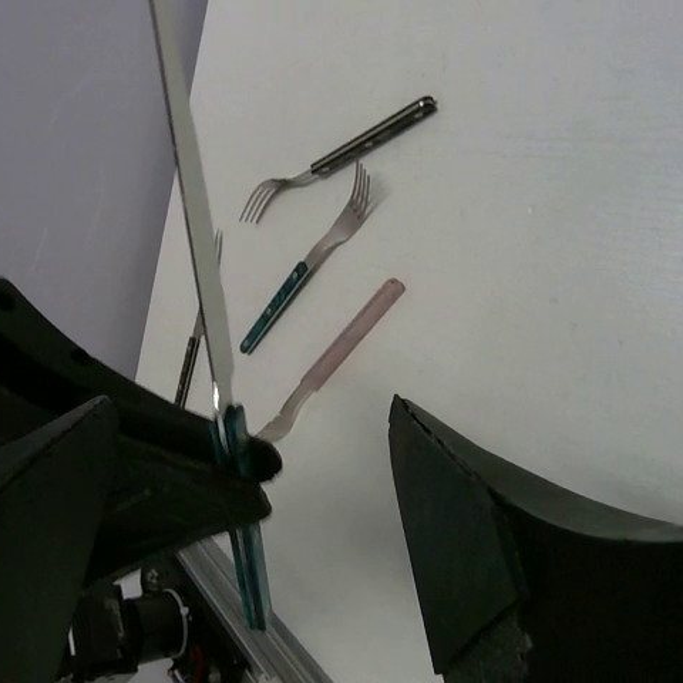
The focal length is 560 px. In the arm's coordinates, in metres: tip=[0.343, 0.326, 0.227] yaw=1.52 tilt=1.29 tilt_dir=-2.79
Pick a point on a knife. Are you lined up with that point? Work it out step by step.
Knife: pixel (229, 427)
Spot straight below the gripper: (609, 437)
Gap right in the image ≈ -0.028 m
Gap up in the image ≈ -0.002 m
Image right, in the arm's axes = (cos(yaw), sin(yaw)) = (cos(1.52), sin(1.52)) = (0.051, 0.999)
Image up, in the arm's axes = (-sin(yaw), cos(yaw)) = (-0.999, 0.051)
Move = gap right × image right + gap up × image up = -0.028 × (0.051, 0.999) + (-0.002) × (-0.999, 0.051) = (0.001, -0.028) m
Goal = tip + move = (0.343, 0.326) + (0.001, -0.028) = (0.344, 0.298) m
Length of the move = √(0.001² + (-0.028)²) = 0.028 m
Lined up (within 0.02 m)? 0.028 ≥ 0.02, so no
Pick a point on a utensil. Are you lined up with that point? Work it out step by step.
Utensil: pixel (423, 107)
Spot straight below the gripper: (609, 437)
Gap right in the image ≈ -0.086 m
Gap up in the image ≈ 0.221 m
Image right, in the arm's axes = (cos(yaw), sin(yaw)) = (cos(1.52), sin(1.52)) = (0.051, 0.999)
Image up, in the arm's axes = (-sin(yaw), cos(yaw)) = (-0.999, 0.051)
Move = gap right × image right + gap up × image up = -0.086 × (0.051, 0.999) + 0.221 × (-0.999, 0.051) = (-0.225, -0.075) m
Goal = tip + move = (0.343, 0.326) + (-0.225, -0.075) = (0.118, 0.251) m
Length of the move = √((-0.225)² + (-0.075)²) = 0.237 m
Lined up (within 0.02 m)? 0.237 ≥ 0.02, so no
